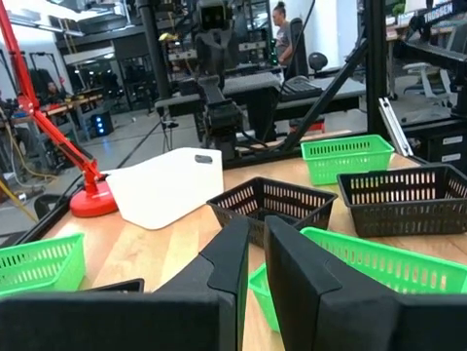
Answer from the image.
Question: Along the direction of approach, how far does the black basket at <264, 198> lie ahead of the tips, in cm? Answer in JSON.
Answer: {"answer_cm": 38.8}

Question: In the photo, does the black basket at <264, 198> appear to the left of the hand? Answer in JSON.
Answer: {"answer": false}

